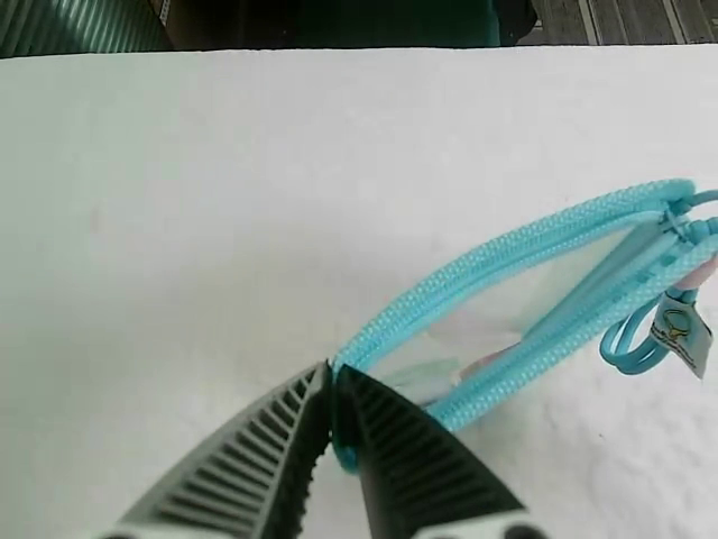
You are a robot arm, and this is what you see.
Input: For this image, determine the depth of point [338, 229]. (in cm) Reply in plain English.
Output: Point [338, 229] has a depth from the camera of 35.8 cm.
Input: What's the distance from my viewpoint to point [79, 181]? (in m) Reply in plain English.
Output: Seen from the camera, point [79, 181] lies at a depth of 0.376 m.
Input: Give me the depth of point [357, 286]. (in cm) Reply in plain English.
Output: The range from the camera to point [357, 286] is 34.2 cm.
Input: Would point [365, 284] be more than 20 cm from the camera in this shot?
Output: yes
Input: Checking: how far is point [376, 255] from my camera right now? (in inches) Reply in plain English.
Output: From the lens, point [376, 255] is about 13.8 in away.
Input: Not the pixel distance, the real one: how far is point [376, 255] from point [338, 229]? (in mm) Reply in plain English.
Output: The distance of point [376, 255] from point [338, 229] is about 33 mm.
